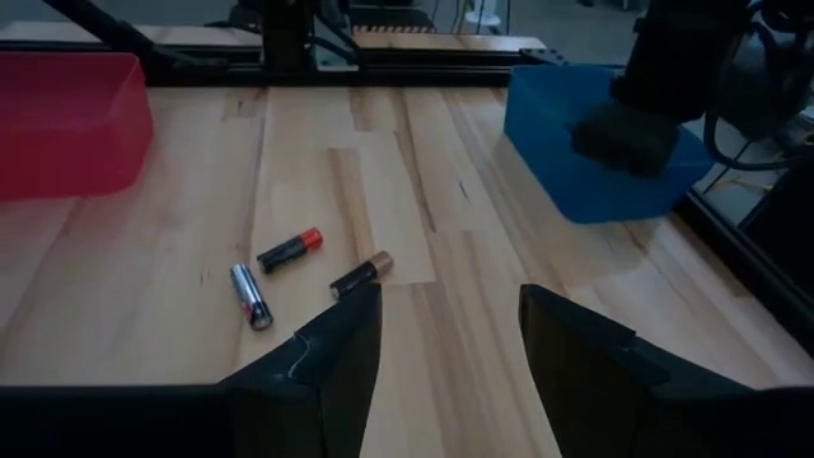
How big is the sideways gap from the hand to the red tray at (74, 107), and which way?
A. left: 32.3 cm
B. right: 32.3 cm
A

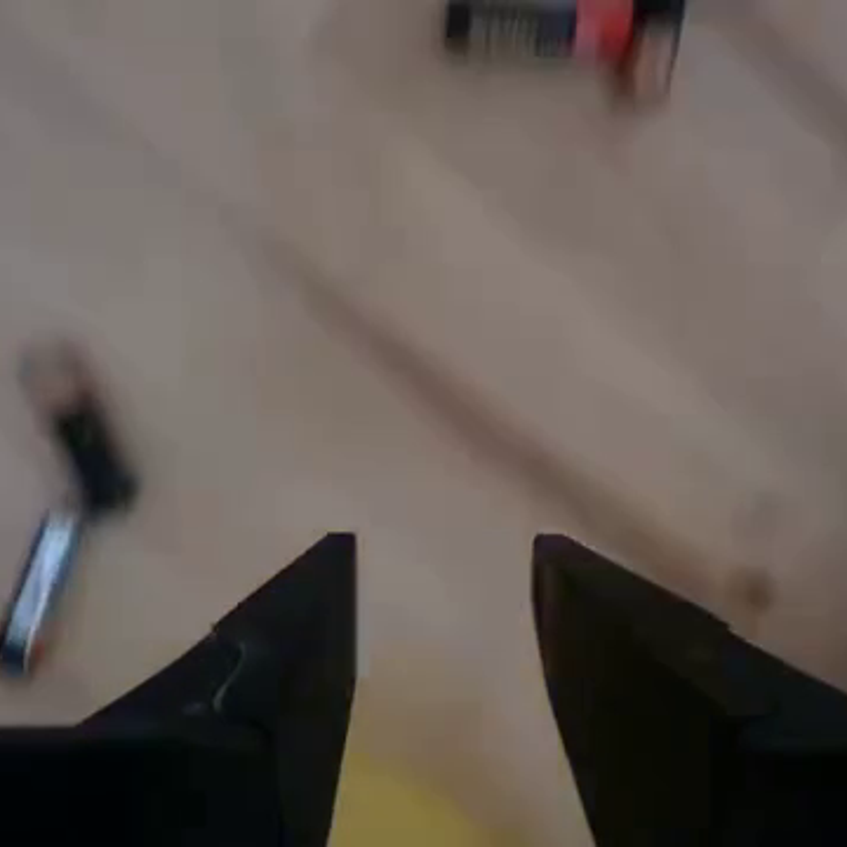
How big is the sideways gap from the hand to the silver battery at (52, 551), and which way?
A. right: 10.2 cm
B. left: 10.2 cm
B

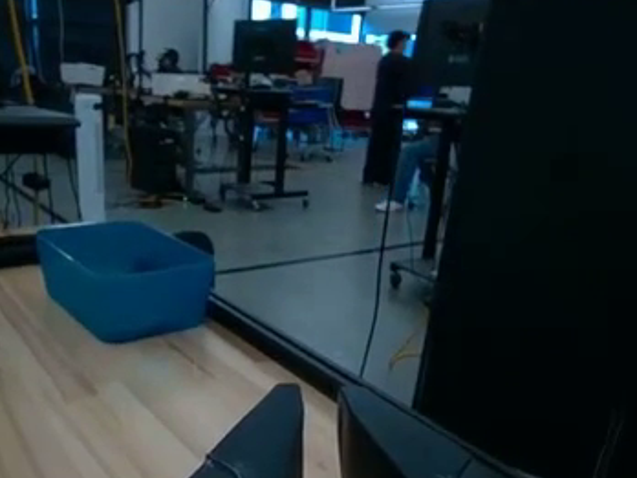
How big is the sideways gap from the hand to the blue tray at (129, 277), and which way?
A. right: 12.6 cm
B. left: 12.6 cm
B

